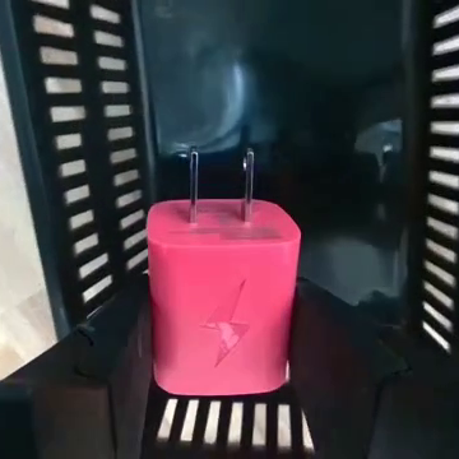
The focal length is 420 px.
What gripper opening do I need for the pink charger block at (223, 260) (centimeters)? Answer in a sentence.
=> I'd estimate 3.1cm.
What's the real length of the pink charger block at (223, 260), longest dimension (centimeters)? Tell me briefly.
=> Best guess, 4.7cm.
